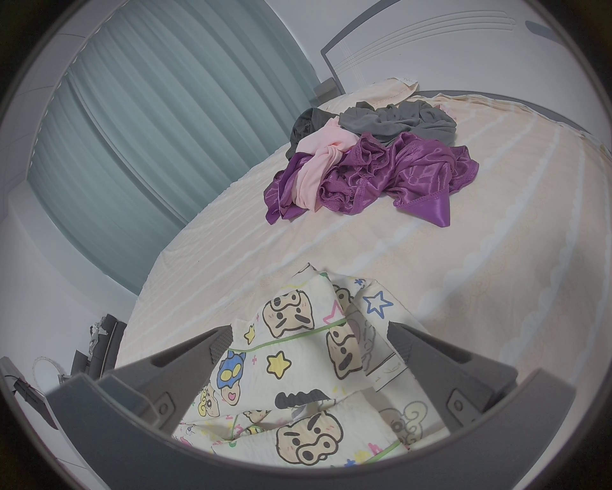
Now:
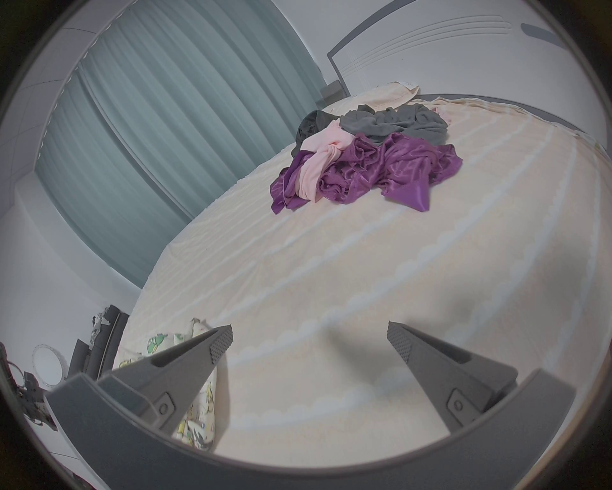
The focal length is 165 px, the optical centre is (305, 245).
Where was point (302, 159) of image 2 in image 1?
[299, 162]
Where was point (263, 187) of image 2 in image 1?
[256, 192]
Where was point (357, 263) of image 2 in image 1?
[371, 292]
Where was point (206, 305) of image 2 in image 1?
[200, 329]
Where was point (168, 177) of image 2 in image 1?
[160, 182]
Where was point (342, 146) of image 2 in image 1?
[344, 147]
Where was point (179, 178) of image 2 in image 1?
[171, 183]
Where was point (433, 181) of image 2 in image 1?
[452, 190]
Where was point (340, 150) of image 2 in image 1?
[342, 152]
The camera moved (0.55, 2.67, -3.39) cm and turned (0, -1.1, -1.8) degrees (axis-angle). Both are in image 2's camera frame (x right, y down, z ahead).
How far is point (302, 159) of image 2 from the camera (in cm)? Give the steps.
In image 1: (299, 162)
Lens distortion: small
Without the rotation = (299, 162) rotated by (0, 1.1, 1.8) degrees = (305, 162)
Shift in x = 305 - 302 = 3 px, too small to triangulate
Estimated depth: about 32.8 cm
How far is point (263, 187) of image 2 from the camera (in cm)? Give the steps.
In image 1: (256, 192)
Lens distortion: small
Without the rotation = (256, 192) rotated by (0, 1.1, 1.8) degrees = (261, 191)
Shift in y = 191 - 187 = 4 px, too small to triangulate
Estimated depth: about 60.3 cm
